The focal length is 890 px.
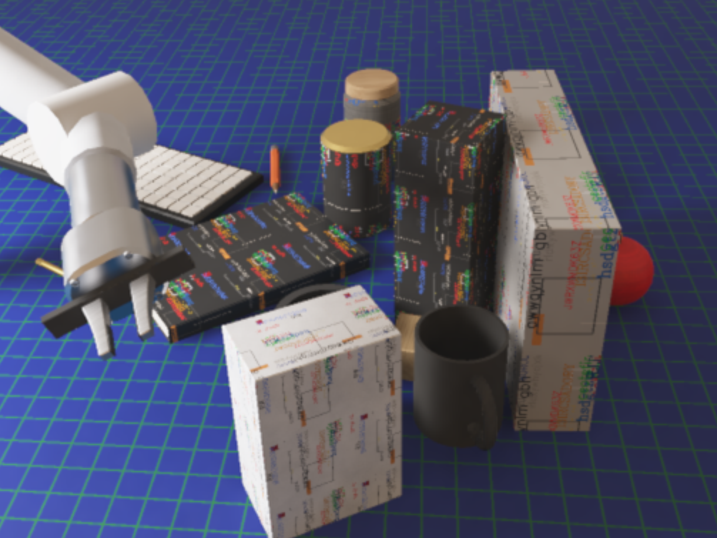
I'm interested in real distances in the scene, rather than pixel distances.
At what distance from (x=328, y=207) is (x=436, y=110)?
23.8 cm

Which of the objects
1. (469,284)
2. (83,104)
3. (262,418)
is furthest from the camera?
(469,284)

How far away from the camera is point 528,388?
2.280 ft

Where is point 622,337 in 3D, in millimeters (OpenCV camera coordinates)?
(236, 61, 814)

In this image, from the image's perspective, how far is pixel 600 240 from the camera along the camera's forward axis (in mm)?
616

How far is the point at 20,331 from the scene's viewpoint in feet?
2.740

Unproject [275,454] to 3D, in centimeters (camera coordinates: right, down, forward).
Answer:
(-5.5, 12.2, 58.5)

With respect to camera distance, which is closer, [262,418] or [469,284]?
[262,418]

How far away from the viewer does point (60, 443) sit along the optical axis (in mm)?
715

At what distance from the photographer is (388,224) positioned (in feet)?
3.170

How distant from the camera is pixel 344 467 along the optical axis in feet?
2.041

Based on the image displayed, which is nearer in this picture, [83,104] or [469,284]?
[83,104]

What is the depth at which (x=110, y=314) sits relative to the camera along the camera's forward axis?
508 millimetres

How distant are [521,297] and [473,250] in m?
0.085

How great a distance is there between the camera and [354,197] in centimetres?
92.3

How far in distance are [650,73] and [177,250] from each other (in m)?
1.002

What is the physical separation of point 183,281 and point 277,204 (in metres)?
0.167

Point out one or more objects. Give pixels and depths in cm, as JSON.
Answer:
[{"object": "box", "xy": [446, 207], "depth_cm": 72.8}, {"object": "book", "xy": [253, 264], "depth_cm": 88.8}, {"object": "mug", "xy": [459, 383], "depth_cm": 66.8}]
